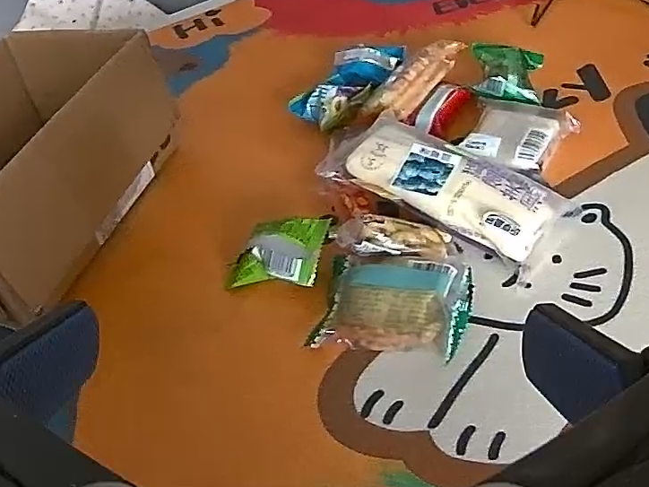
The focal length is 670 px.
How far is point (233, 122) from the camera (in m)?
0.53
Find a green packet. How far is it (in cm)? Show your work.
Pixel: (283, 248)
Edge pixels: (278, 221), (280, 280)
Apparent size = sqrt((280 - 278)**2 + (280 - 221)**2) = 59 px
Actual size ~ 3.4 cm
Depth = focal length * actual size / apparent size = 670 * 3.4 / 59 = 38.6 cm
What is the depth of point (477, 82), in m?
0.48
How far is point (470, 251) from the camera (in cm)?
36.7
